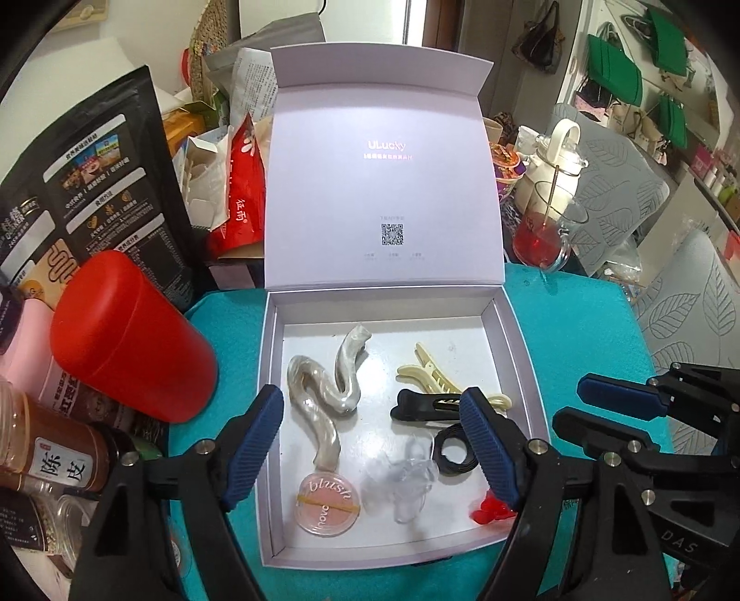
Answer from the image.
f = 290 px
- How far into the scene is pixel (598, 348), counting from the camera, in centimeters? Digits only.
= 28.2
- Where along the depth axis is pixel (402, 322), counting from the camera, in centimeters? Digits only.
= 29.1
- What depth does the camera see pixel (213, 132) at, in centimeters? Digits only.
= 32.0
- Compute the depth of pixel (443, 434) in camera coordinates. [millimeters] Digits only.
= 211
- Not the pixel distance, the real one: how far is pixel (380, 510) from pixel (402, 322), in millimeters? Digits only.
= 184
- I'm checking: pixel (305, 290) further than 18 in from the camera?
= No.
